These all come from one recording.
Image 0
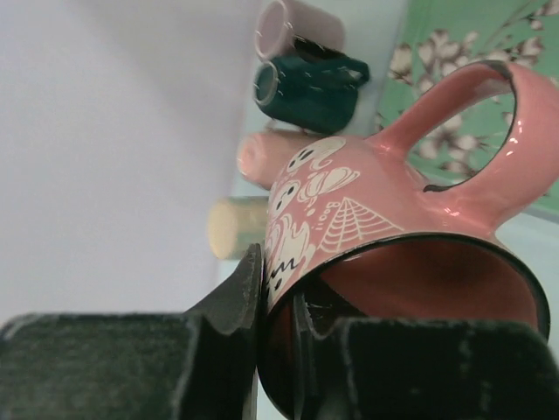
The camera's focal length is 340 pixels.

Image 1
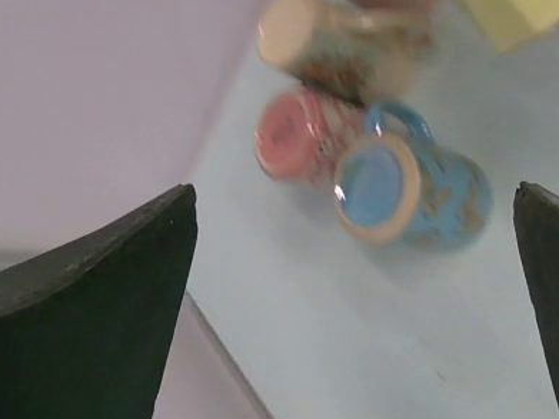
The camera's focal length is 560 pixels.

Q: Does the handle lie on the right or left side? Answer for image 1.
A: right
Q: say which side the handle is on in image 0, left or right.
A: right
